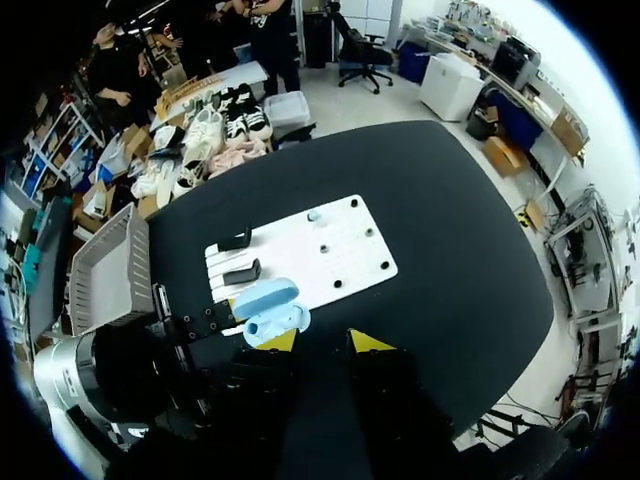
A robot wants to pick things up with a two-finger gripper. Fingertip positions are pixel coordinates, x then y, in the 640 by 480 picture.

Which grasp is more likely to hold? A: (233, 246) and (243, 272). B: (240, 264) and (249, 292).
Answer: B

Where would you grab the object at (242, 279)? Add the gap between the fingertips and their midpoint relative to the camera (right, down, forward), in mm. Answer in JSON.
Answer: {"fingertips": [[243, 265], [250, 289]], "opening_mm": 42, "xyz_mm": [-122, 42, 314]}

